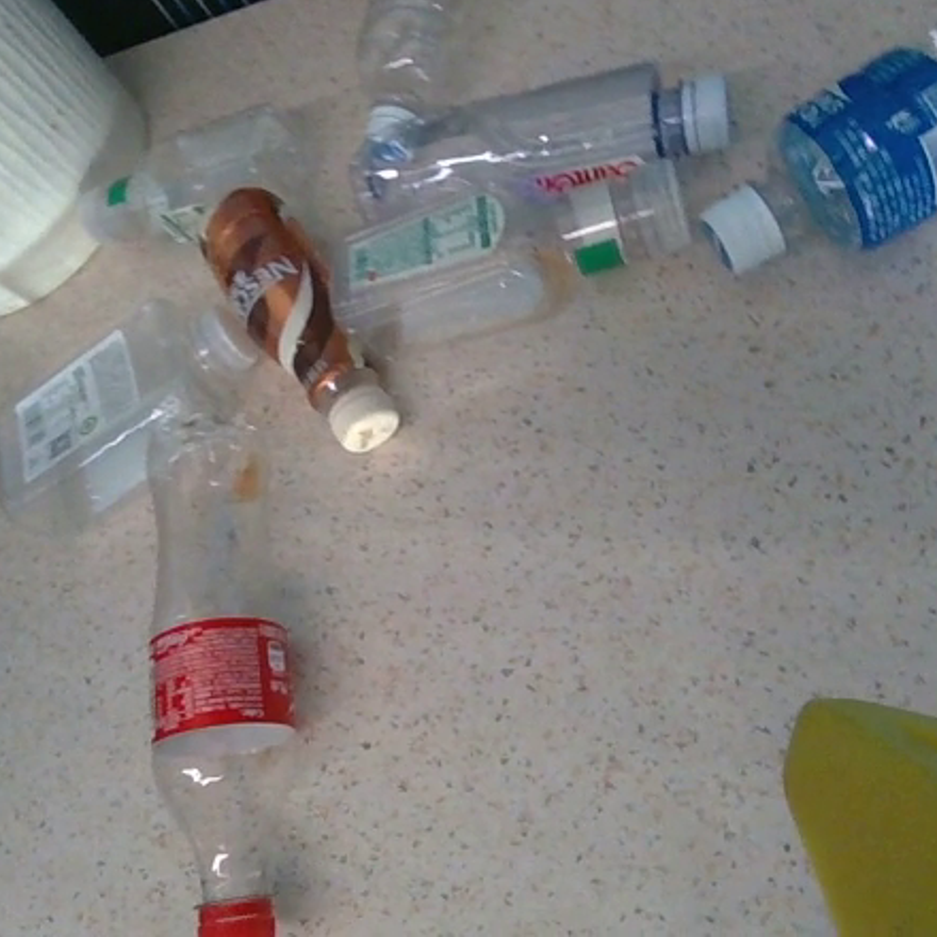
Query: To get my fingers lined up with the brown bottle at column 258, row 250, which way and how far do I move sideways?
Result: left: 5.5 cm
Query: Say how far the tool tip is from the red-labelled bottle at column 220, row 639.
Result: about 27.2 cm
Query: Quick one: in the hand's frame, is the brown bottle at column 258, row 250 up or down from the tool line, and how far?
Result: down: 3.4 cm
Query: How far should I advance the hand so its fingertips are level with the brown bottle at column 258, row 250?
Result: about 36.3 cm
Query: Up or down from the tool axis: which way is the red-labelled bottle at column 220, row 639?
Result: down
